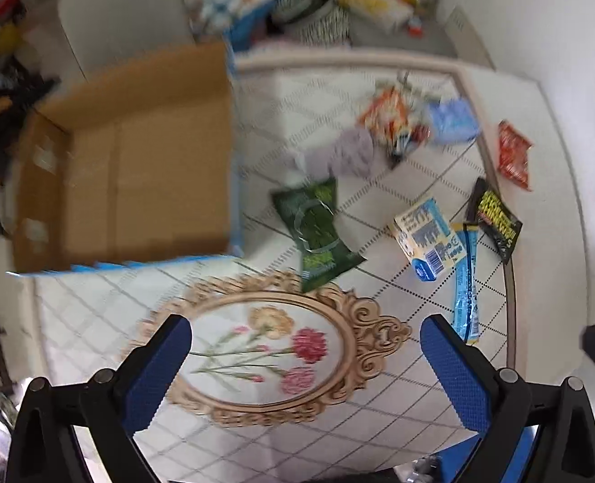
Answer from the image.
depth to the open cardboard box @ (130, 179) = 32 centimeters
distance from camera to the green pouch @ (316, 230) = 29 centimeters
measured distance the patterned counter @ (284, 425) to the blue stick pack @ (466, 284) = 30 centimeters
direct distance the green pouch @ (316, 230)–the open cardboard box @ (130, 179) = 26 centimeters
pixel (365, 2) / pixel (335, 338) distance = 96 centimeters
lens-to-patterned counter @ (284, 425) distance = 30 centimeters
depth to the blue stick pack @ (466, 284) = 31 centimeters
